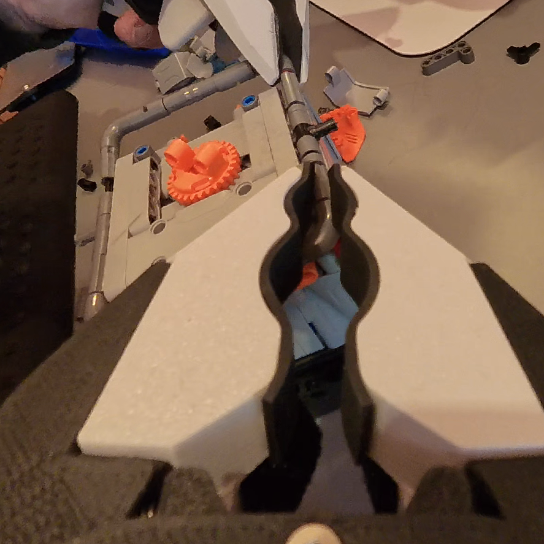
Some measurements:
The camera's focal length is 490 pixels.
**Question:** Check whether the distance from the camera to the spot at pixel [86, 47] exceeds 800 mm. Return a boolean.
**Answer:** false

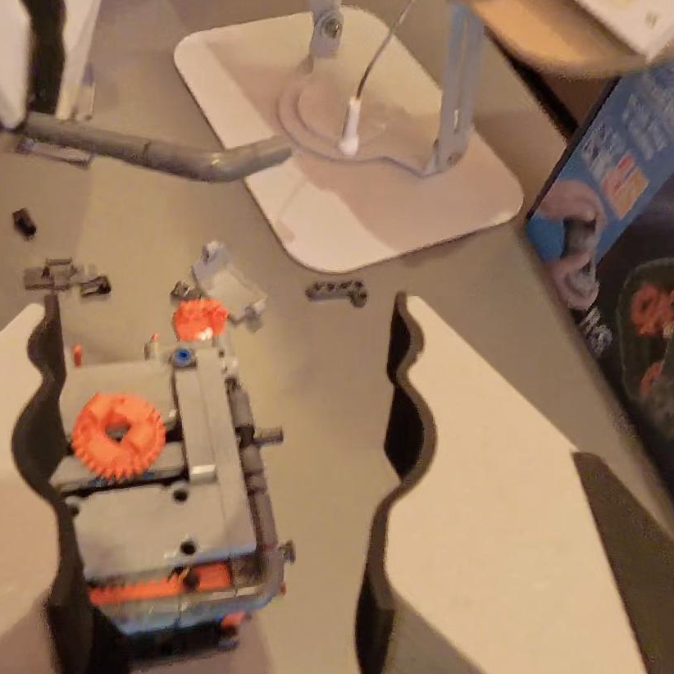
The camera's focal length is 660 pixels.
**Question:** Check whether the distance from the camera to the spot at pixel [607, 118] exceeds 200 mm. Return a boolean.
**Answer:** true

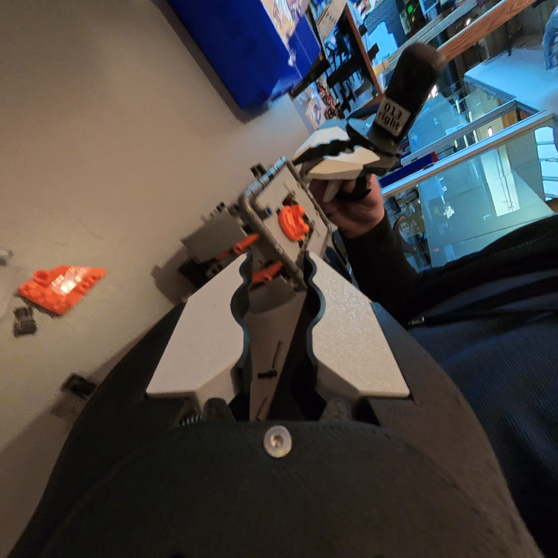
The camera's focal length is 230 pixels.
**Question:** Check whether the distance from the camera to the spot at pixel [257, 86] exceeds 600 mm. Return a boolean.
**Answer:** false

